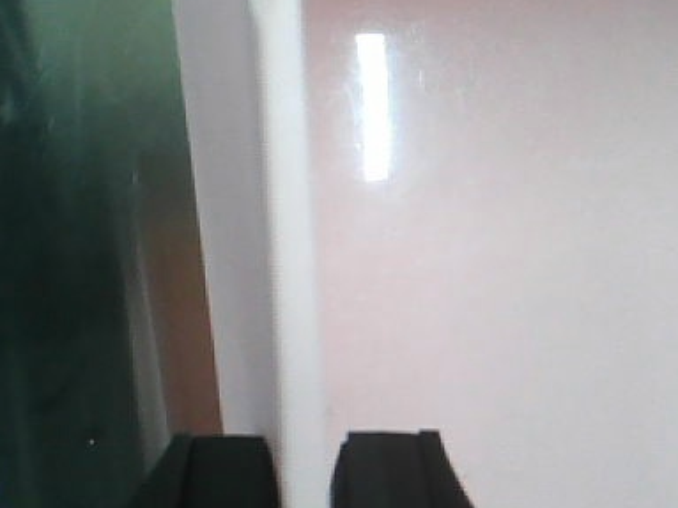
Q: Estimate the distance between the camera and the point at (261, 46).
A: About 9.5 cm
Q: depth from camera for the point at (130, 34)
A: About 30.6 cm
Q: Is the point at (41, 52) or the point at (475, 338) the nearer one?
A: The point at (475, 338)
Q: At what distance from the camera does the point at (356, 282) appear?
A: About 21.1 cm
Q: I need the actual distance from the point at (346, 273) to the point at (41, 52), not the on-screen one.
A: About 15.3 cm
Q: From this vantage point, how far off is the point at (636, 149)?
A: About 20.7 cm
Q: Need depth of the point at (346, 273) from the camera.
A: About 21.4 cm
